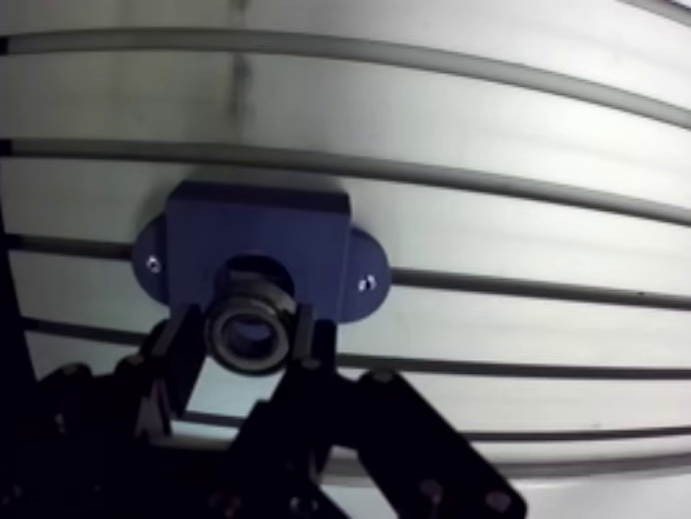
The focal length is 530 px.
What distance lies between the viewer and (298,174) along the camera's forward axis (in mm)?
226

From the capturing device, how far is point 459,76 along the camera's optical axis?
0.208 meters

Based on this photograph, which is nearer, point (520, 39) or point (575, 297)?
point (520, 39)

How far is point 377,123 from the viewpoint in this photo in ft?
0.710

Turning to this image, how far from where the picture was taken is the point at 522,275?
0.812 ft

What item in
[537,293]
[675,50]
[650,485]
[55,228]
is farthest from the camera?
[650,485]

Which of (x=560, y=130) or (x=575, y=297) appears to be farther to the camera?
(x=575, y=297)

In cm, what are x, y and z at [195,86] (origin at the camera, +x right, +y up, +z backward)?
(-6.3, 7.3, -20.7)

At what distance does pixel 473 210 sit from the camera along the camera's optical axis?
0.234 meters

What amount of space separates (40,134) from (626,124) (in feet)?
0.894

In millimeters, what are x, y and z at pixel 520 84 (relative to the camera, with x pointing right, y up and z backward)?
(76, 76, -212)

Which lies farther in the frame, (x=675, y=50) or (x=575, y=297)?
(x=575, y=297)

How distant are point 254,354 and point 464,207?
115 millimetres

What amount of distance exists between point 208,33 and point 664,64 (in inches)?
8.12

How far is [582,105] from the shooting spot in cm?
21.2

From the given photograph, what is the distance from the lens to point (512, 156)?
223mm

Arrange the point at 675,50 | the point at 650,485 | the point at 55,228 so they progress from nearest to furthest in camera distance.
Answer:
the point at 675,50
the point at 55,228
the point at 650,485

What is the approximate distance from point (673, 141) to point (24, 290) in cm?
34.3

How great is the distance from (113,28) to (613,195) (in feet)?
0.800

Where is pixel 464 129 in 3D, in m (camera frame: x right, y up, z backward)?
(0.051, 0.056, -0.217)

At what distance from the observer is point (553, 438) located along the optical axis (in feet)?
0.986

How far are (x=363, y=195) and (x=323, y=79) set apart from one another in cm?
5.3

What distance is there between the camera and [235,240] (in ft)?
0.695
